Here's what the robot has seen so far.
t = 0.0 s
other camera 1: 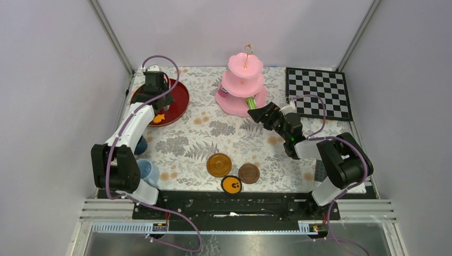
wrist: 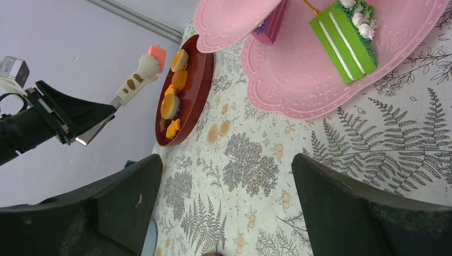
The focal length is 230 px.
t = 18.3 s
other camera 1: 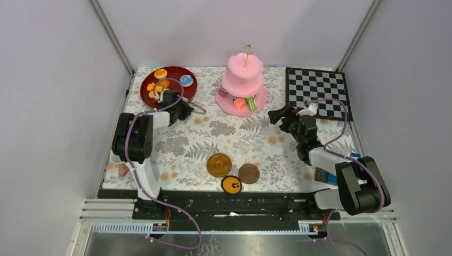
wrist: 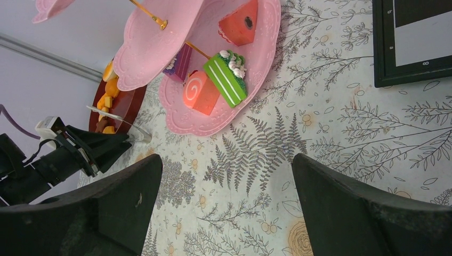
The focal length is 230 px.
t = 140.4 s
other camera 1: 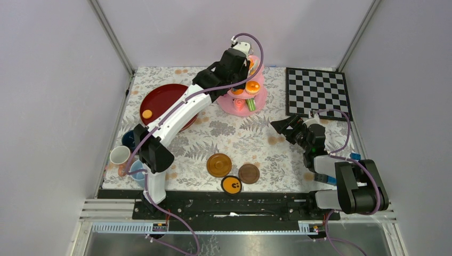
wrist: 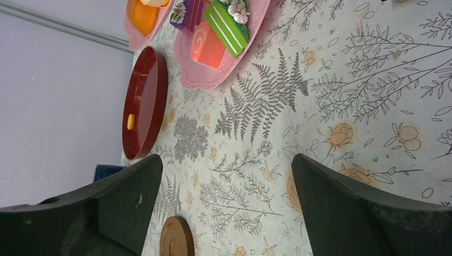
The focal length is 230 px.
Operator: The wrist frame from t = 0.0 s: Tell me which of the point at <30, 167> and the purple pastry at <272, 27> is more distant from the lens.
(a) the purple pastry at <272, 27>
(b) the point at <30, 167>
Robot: (b) the point at <30, 167>
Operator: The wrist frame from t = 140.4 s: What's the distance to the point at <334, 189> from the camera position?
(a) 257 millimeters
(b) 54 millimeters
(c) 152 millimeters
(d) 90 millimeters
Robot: (d) 90 millimeters
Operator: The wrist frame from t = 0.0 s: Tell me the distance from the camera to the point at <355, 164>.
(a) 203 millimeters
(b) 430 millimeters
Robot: (a) 203 millimeters
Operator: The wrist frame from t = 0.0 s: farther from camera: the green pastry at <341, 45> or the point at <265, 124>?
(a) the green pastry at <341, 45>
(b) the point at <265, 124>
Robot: (b) the point at <265, 124>
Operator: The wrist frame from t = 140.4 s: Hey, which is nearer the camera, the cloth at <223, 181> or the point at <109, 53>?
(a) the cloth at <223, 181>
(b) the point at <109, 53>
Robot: (a) the cloth at <223, 181>
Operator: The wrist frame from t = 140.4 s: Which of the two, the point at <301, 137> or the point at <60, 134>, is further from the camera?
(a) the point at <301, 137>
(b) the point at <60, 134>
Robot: (b) the point at <60, 134>
